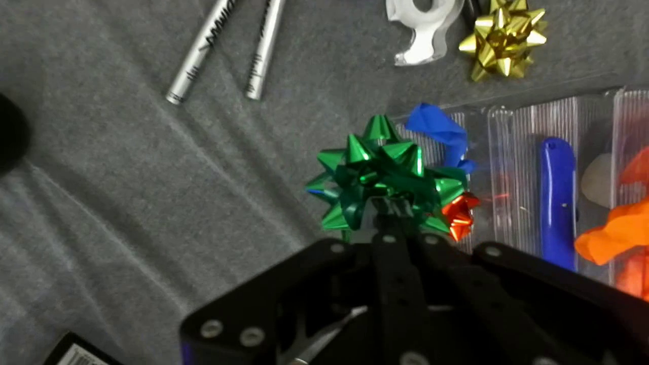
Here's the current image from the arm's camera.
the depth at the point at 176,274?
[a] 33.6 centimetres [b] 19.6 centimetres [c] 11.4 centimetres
a

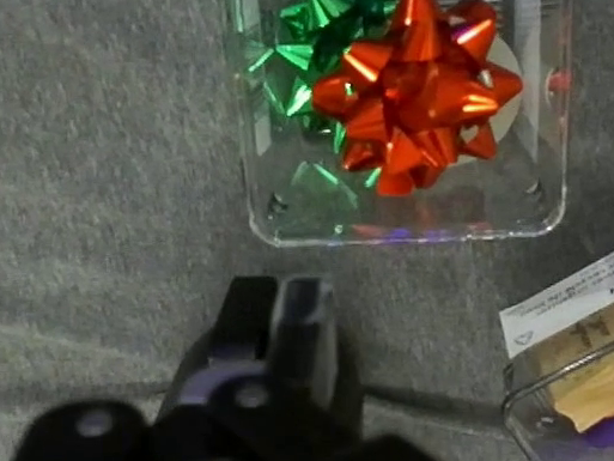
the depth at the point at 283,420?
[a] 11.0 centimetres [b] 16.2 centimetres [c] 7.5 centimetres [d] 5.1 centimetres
a

